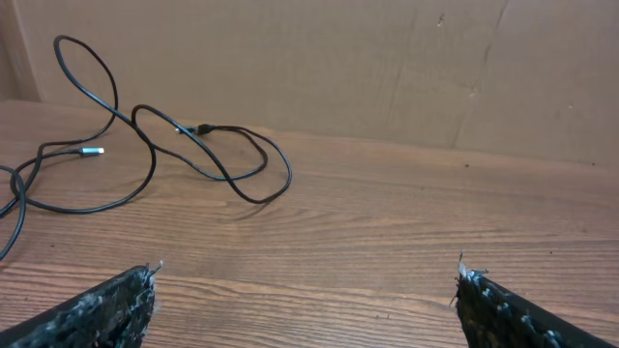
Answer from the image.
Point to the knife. Not in view.
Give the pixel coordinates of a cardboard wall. 406,68
